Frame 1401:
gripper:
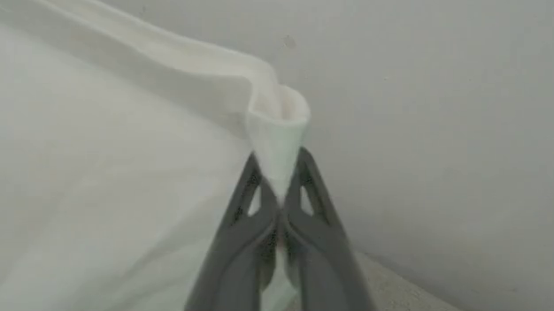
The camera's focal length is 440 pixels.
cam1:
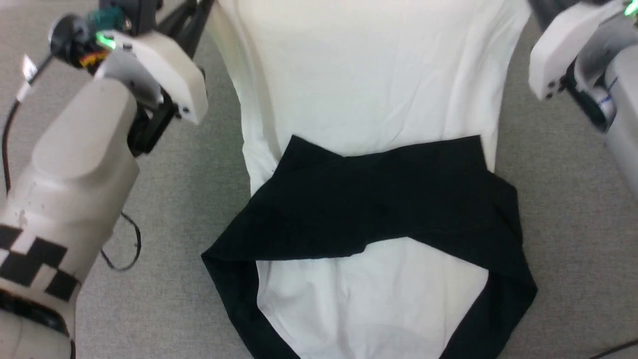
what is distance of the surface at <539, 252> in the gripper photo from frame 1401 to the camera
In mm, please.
Around 347 millimeters
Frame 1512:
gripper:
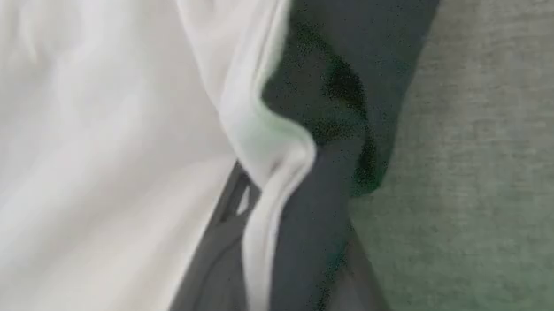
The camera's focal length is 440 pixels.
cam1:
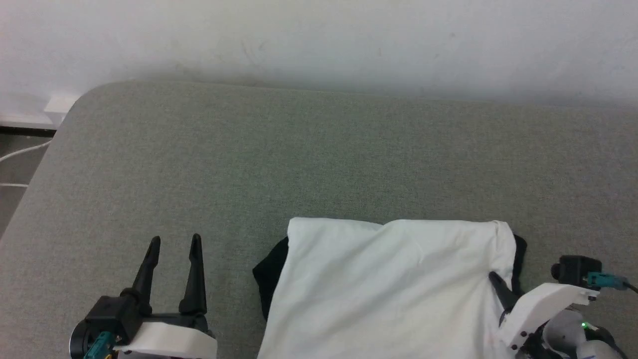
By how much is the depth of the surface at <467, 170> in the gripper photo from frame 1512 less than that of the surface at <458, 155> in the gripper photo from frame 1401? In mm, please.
219 millimeters
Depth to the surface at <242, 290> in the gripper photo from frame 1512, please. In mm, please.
Around 72 millimeters
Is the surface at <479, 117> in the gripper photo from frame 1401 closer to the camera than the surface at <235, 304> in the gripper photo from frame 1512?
No
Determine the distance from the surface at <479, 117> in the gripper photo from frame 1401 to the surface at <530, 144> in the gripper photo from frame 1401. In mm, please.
Around 37 millimeters
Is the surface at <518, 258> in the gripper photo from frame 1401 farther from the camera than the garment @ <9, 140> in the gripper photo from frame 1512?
Yes
